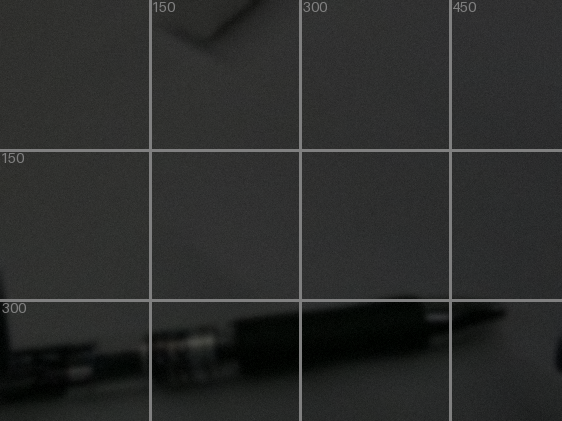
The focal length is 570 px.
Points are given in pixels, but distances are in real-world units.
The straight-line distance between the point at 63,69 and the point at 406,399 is 14.4 centimeters.
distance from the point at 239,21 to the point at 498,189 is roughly 9.7 centimeters
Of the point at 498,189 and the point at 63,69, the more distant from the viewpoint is the point at 63,69.
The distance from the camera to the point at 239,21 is 18.5 centimeters.
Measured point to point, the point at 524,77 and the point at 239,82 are 7.9 centimeters apart.
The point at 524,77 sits 16.1 centimeters from the camera.
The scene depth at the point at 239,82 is 17.0 centimeters.
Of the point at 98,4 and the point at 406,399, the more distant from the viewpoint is the point at 98,4.
